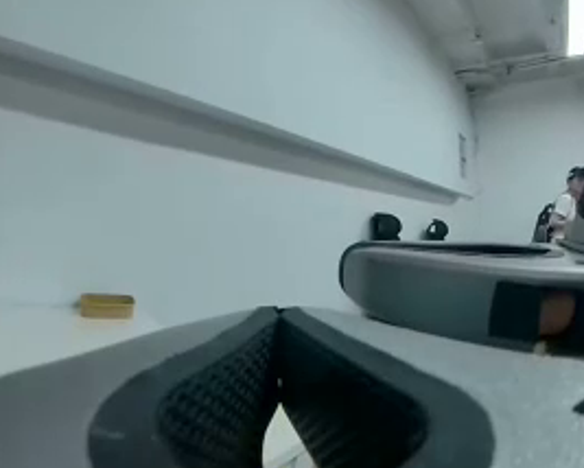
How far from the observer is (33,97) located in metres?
0.80

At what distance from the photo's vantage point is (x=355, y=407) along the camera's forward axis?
84 mm

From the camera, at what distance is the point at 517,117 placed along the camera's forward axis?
3.90m

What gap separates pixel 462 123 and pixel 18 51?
4.46 m

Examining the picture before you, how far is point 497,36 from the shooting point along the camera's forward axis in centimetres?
306.4

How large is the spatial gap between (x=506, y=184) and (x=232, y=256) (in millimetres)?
4154

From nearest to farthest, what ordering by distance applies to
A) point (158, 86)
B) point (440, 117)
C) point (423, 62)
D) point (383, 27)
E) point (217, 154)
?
point (158, 86), point (217, 154), point (383, 27), point (423, 62), point (440, 117)

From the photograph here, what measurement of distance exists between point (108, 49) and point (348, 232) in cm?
173.9

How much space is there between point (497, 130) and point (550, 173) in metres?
0.94

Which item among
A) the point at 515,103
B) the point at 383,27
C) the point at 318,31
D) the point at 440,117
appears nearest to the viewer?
the point at 318,31

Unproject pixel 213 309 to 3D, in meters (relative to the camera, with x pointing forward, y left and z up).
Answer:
(1.429, 0.333, -0.332)

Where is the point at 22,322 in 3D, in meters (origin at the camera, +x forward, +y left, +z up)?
(0.762, 0.713, -0.279)

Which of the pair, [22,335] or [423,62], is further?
[423,62]

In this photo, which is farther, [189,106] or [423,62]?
[423,62]

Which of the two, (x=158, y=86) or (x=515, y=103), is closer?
(x=158, y=86)

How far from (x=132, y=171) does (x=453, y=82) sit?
13.162 ft

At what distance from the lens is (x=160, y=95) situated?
40.92 inches

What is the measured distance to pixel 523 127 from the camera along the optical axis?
385.6cm

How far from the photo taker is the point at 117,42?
2.729 ft

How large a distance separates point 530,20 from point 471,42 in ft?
2.41

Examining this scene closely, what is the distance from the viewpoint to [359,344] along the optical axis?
0.09 meters

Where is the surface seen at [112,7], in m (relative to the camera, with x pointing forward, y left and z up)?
(0.795, 0.579, 0.691)

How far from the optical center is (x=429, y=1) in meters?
2.49
